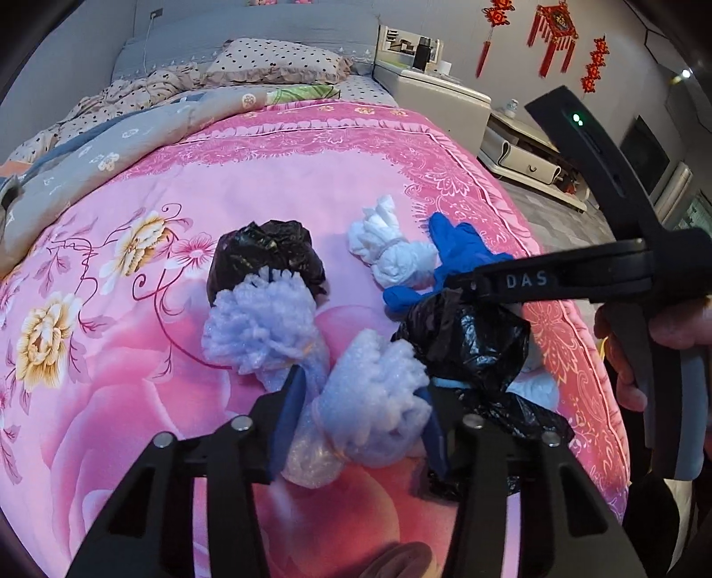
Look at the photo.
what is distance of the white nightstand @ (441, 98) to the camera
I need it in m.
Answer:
roughly 0.882 metres
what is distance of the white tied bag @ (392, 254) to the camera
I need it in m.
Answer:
roughly 0.194 metres
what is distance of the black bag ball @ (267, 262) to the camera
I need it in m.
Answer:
roughly 0.138 metres
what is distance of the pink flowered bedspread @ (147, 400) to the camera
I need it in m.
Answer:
roughly 0.126 metres
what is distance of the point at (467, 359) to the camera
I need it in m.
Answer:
roughly 0.124 metres
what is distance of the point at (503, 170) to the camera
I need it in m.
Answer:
roughly 1.627 metres
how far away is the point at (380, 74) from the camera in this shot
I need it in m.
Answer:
roughly 1.133 metres
